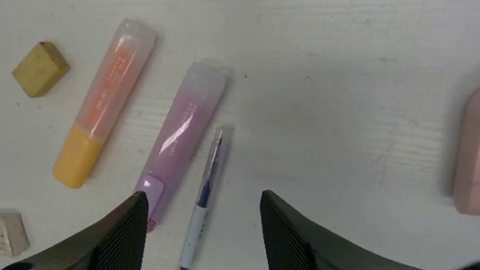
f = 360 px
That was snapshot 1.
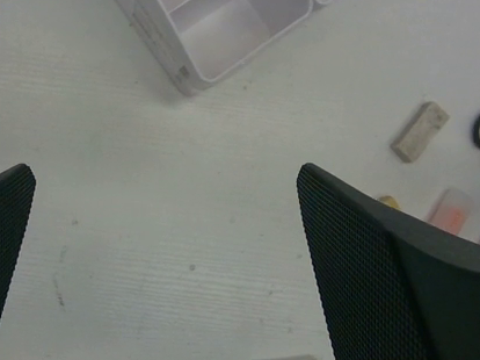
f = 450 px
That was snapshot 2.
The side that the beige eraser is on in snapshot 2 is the right.
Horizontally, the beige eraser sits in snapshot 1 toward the left.
